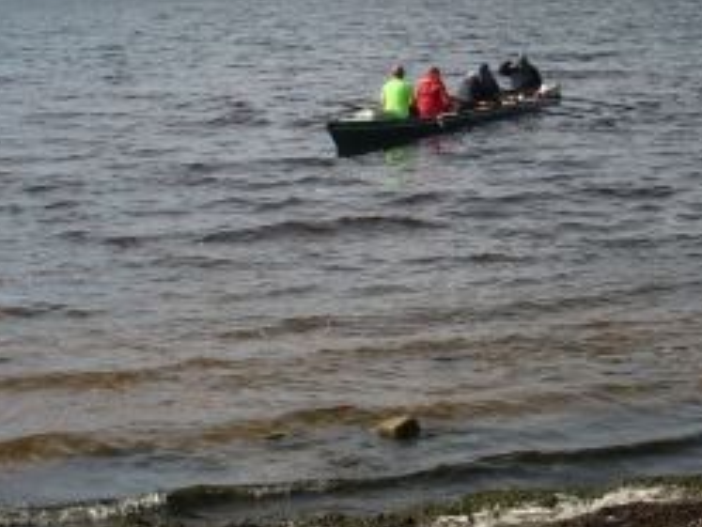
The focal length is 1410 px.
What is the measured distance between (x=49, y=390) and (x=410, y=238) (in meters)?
9.13

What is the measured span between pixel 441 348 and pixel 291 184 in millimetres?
13436

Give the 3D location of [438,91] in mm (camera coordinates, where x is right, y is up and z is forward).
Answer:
(2135, 4202, 34283)

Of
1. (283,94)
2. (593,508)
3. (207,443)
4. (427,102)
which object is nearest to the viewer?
(593,508)

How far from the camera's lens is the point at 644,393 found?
44.6 feet

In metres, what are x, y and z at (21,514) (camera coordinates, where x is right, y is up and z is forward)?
(-2.50, -1.90, 10.90)

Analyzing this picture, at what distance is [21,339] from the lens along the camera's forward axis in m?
16.4

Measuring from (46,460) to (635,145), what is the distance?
2337cm

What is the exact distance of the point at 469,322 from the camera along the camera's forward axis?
16613mm

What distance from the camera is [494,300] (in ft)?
58.2

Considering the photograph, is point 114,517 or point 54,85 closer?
point 114,517

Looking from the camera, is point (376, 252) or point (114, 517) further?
point (376, 252)

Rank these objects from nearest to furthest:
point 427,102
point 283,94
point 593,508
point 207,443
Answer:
point 593,508 < point 207,443 < point 427,102 < point 283,94

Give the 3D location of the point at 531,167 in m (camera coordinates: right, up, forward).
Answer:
(3.83, 2.04, 29.88)

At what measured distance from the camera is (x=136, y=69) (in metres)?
66.7

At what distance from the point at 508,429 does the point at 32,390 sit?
4876 millimetres

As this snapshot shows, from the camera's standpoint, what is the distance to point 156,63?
70497 millimetres

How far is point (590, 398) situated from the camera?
13.5 m

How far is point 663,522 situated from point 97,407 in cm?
588

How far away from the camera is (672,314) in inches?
657

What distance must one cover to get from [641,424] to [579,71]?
44.7 m

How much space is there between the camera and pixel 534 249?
21.2 m

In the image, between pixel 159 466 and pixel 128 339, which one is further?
pixel 128 339
